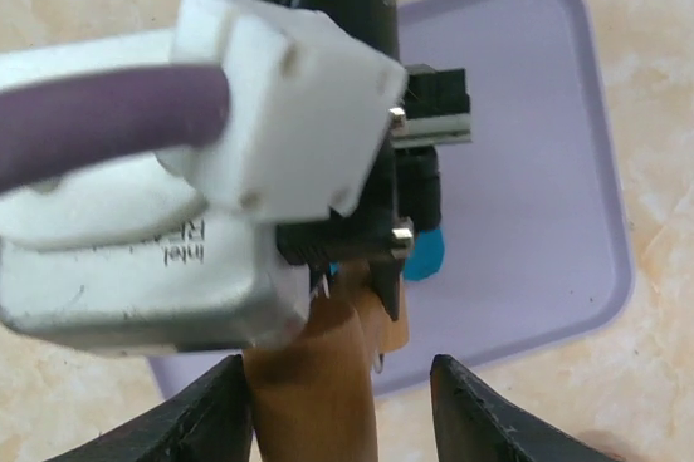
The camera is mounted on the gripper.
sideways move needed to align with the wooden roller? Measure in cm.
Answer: 0.6 centimeters left
